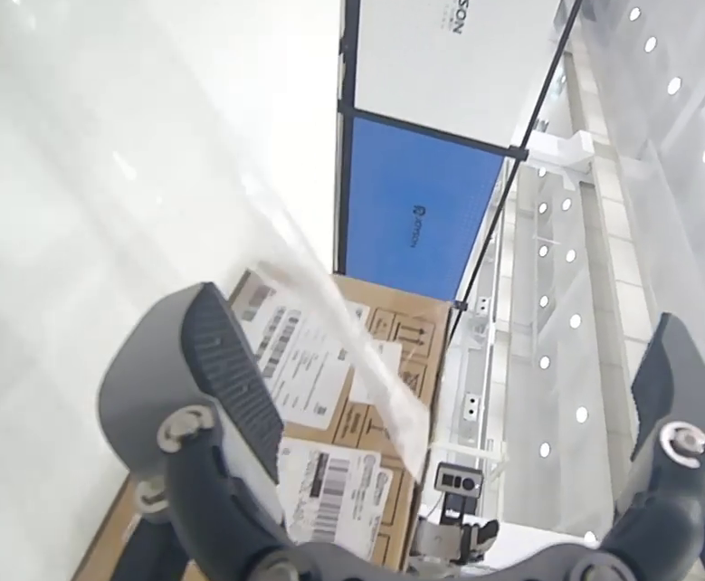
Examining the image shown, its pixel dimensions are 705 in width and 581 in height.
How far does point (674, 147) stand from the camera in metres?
5.575

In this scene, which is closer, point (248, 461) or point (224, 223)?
point (248, 461)

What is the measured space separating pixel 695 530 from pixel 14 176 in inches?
8.24

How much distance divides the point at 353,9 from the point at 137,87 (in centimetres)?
243.6

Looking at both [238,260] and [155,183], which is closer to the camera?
[155,183]

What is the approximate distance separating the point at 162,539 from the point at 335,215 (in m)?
3.227

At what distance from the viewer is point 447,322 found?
1.137ft

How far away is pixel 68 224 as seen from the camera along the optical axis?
18.9 cm

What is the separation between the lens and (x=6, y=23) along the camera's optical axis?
0.143m

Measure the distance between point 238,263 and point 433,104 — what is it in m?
2.401

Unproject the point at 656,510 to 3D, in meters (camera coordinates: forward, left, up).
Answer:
(0.061, -0.049, -0.037)

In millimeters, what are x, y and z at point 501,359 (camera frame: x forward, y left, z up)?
(7102, -2538, -1194)

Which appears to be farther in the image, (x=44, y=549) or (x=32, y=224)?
(x=44, y=549)

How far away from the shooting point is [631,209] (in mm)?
6073

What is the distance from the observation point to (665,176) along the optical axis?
5.676 metres

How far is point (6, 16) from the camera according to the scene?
14.2cm

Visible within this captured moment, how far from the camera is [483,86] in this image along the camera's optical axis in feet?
7.466
